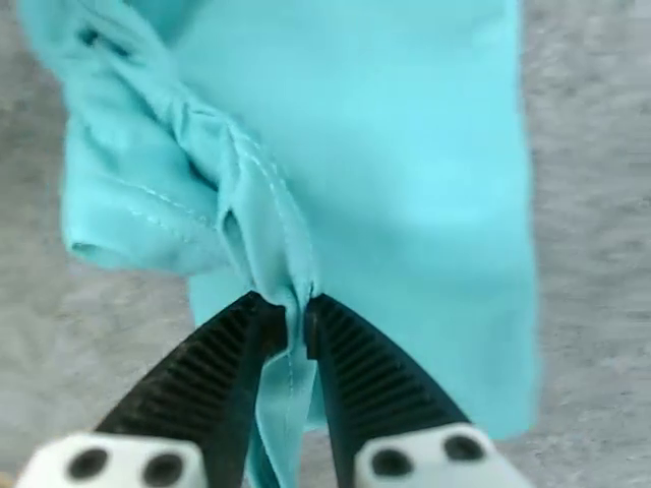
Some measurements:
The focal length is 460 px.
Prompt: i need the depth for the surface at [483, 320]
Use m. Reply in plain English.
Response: From the viewpoint of this photo, the surface at [483, 320] is 0.172 m away.

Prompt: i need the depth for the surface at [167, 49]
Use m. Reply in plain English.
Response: From the viewpoint of this photo, the surface at [167, 49] is 0.134 m away.

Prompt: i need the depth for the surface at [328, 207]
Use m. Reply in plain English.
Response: From the viewpoint of this photo, the surface at [328, 207] is 0.153 m away.

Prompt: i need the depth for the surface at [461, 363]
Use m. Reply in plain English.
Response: From the viewpoint of this photo, the surface at [461, 363] is 0.179 m away.

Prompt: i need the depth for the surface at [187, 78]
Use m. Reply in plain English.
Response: From the viewpoint of this photo, the surface at [187, 78] is 0.138 m away.

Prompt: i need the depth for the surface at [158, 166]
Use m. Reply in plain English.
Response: From the viewpoint of this photo, the surface at [158, 166] is 0.139 m away.

